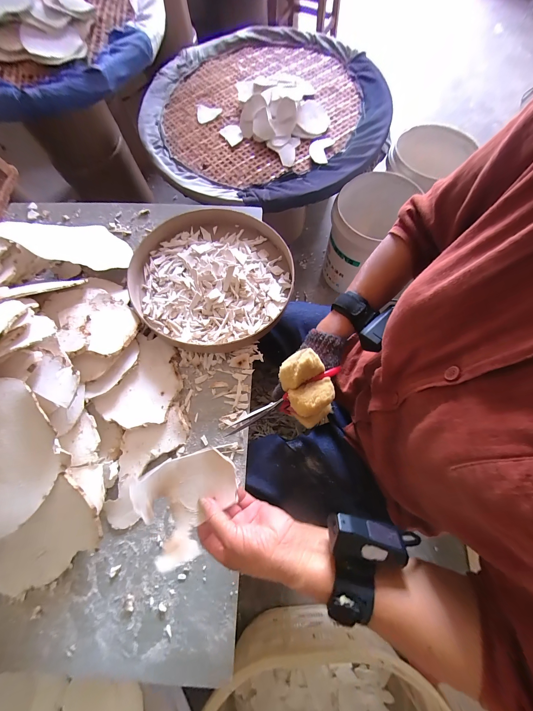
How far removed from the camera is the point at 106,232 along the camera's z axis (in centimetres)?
53.7

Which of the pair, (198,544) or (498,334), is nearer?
(498,334)

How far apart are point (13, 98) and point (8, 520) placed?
0.925 meters

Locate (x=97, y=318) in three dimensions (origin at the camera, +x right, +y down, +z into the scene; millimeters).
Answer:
(-278, -61, 404)

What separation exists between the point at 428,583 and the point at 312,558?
0.107 meters

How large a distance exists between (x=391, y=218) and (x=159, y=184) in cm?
104.9

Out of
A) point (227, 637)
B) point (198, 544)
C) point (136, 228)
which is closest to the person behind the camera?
point (198, 544)

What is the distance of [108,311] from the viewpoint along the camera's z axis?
0.422 meters

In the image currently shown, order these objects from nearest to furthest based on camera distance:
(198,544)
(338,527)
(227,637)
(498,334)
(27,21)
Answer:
(498,334), (338,527), (198,544), (227,637), (27,21)

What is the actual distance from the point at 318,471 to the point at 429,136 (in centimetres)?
111.1

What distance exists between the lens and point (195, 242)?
512 millimetres

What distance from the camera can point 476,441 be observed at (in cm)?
18.4

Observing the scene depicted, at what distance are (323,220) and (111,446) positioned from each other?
3.718 feet

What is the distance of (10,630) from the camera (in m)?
0.339

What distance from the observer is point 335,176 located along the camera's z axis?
2.465 ft

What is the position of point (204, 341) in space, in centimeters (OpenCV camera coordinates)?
(-11.3, -2.4, 44.2)

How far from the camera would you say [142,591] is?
1.159ft

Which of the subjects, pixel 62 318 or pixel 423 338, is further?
pixel 62 318

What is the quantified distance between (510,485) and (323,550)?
6.89 inches

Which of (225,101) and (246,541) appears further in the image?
(225,101)

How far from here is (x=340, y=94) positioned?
2.690 ft

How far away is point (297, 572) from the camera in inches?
9.19

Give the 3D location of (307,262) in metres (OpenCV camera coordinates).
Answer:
(0.180, -0.415, 1.089)
